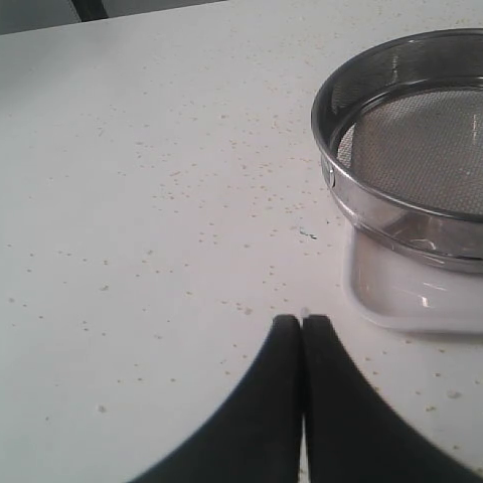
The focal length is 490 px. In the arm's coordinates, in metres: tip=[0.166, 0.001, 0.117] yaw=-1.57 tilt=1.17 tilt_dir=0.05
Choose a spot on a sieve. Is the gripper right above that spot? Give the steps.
Sieve: at (468, 141)
Spot straight below the gripper: below the picture
Gap right in the picture: about 0.108 m
Gap up in the picture: about 0.223 m
Picture right, in the arm's axes = (cos(yaw), sin(yaw)) = (cos(-1.57), sin(-1.57)) = (0.001, -1.000)
Picture up, in the arm's axes = (-sin(yaw), cos(yaw)) = (1.000, 0.001)
Move = gap right * picture right + gap up * picture up = 0.108 * (0.001, -1.000) + 0.223 * (1.000, 0.001) = (0.223, -0.108) m
Goal = tip + move = (0.166, 0.001) + (0.223, -0.108) = (0.389, -0.107) m
Length of the move = sqrt(0.223^2 + (-0.108)^2) = 0.248 m
Lined up (within 0.02 m)? 0.248 >= 0.02, so no
